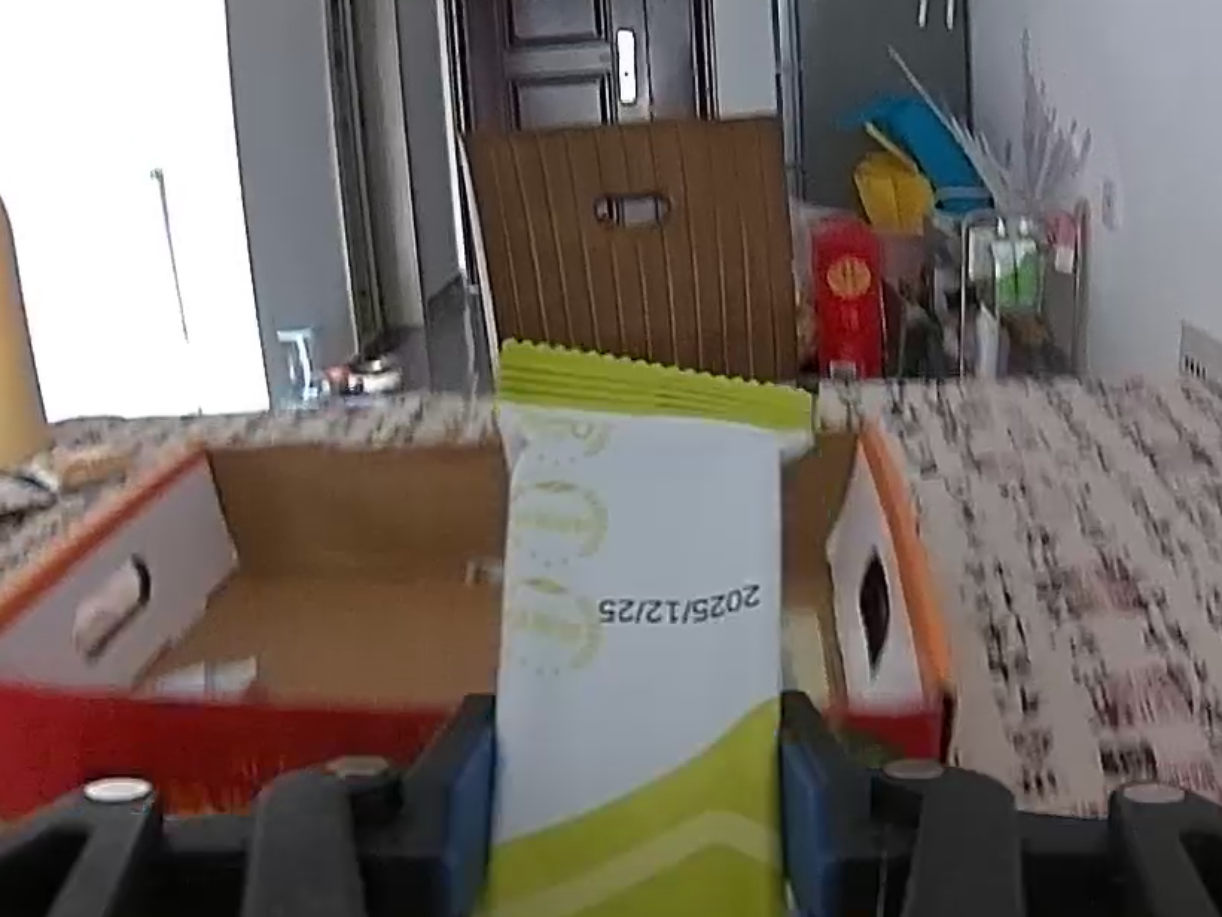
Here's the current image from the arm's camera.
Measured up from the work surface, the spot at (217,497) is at 44 mm.
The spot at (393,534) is 23 mm above the work surface.
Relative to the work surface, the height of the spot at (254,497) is 43 mm.
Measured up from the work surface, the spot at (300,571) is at 0 mm.
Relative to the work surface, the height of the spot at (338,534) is 23 mm.
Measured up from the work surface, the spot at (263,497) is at 43 mm.
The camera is 231 mm above the work surface.
